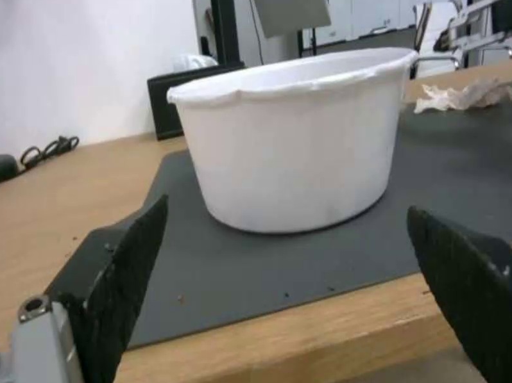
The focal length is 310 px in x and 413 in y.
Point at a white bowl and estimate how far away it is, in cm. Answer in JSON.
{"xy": [294, 137], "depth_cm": 21.7}
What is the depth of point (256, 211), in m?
0.251
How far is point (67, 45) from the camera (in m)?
0.693
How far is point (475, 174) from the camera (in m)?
0.305
